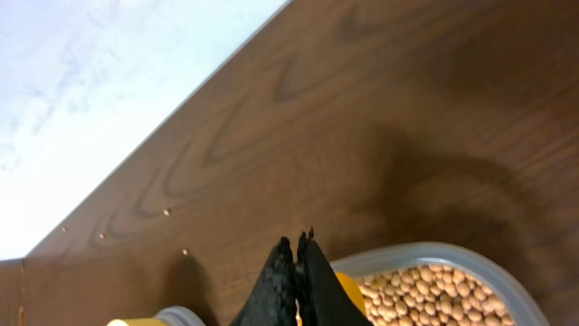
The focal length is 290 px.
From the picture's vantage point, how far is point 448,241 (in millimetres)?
212

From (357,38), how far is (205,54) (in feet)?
0.615

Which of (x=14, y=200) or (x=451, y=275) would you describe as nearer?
(x=451, y=275)

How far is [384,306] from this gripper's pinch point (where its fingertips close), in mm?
130

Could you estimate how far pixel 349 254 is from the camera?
0.257 metres

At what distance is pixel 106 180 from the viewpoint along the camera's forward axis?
1.885 ft

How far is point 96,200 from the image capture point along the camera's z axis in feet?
1.954

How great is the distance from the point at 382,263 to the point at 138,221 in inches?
17.16

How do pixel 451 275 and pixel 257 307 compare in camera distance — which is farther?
pixel 451 275

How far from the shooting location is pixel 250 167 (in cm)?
34.0

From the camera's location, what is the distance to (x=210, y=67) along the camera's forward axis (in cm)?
38.4

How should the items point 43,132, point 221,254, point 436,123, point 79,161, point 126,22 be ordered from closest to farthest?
point 436,123 → point 126,22 → point 221,254 → point 43,132 → point 79,161

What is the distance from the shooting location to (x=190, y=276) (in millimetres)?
388

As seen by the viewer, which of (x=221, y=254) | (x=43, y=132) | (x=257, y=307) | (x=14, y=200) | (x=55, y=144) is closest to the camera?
(x=257, y=307)

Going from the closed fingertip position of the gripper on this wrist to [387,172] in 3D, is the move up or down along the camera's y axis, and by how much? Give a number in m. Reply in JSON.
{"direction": "up", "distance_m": 0.026}

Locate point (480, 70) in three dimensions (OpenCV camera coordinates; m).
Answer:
(0.140, -0.066, 0.210)

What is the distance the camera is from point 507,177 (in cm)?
19.4

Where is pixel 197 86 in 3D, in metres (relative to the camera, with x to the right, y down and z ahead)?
(-0.125, -0.105, 0.412)

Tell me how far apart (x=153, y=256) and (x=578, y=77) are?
508 millimetres

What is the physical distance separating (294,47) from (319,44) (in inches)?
1.27

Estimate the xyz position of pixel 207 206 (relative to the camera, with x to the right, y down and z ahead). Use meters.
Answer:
(-0.102, 0.059, 0.381)

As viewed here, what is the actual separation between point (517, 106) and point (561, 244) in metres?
0.090

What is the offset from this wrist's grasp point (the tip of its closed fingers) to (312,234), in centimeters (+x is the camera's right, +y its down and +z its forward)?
(2.5, 3.5, 18.6)

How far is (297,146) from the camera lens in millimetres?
302

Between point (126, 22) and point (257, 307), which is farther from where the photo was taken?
point (126, 22)

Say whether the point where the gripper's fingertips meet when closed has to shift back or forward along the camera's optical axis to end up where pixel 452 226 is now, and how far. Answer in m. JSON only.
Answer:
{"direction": "forward", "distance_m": 0.116}

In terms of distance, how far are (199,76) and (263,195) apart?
0.190m
